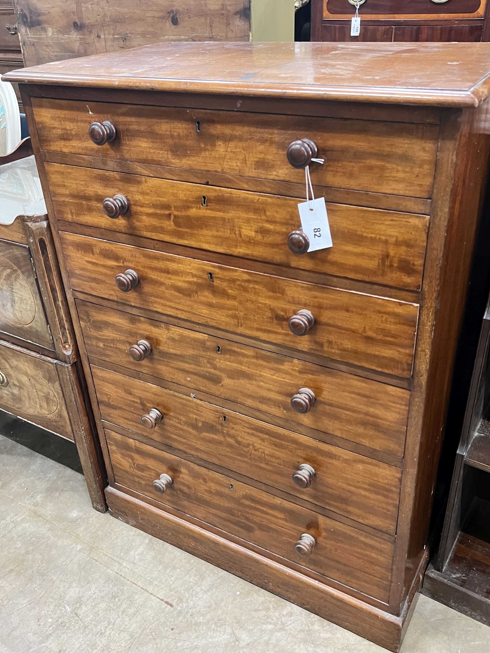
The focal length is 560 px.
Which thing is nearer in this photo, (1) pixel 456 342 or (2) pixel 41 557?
(1) pixel 456 342

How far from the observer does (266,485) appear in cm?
137

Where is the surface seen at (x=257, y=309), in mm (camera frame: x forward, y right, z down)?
(1149, 26, -34)

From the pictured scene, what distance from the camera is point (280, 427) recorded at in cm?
126

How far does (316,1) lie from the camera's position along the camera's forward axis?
6.09ft

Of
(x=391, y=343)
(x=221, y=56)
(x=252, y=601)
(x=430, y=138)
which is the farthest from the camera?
(x=252, y=601)

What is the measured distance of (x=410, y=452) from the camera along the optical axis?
1.10 m

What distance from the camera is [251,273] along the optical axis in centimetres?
112

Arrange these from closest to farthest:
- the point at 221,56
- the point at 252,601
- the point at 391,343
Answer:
the point at 391,343 → the point at 221,56 → the point at 252,601

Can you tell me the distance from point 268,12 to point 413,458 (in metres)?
1.28

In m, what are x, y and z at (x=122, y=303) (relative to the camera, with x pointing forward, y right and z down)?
(1.37, -0.30, -0.06)

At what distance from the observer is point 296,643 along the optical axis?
137 centimetres

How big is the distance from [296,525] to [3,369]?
3.40 feet

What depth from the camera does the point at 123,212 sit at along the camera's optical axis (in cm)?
122

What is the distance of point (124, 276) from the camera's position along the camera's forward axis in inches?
50.6

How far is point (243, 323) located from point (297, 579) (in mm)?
710

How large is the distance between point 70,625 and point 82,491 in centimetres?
47

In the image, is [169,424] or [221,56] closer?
[221,56]

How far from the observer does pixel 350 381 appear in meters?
1.10

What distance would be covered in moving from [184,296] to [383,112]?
1.93 ft

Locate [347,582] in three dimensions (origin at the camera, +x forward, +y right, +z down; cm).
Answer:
(135, 25, 62)

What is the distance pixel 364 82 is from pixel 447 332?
508mm

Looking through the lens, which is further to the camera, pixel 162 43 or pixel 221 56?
pixel 162 43
